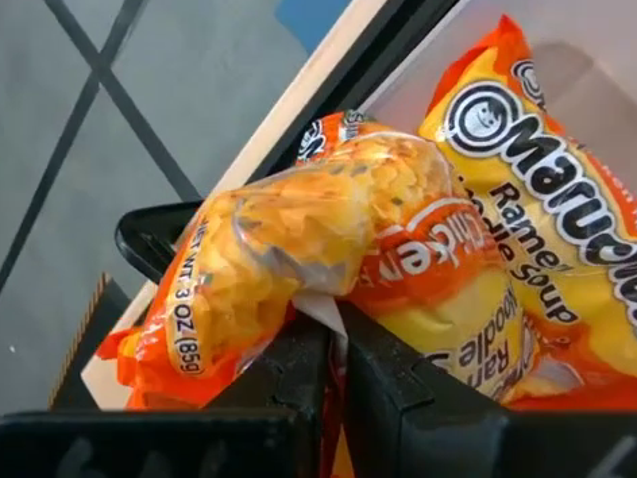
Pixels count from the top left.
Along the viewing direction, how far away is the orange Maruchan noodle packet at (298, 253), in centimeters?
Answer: 9.2cm, roughly.
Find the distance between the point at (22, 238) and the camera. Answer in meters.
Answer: The point at (22, 238) sits about 2.079m away.
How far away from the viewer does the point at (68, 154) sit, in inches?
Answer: Approximately 69.1in.
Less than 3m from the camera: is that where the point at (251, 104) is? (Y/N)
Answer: Y
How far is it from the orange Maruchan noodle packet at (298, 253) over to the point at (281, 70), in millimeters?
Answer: Roughly 1188mm.
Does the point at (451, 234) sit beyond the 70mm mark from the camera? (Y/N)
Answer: Y
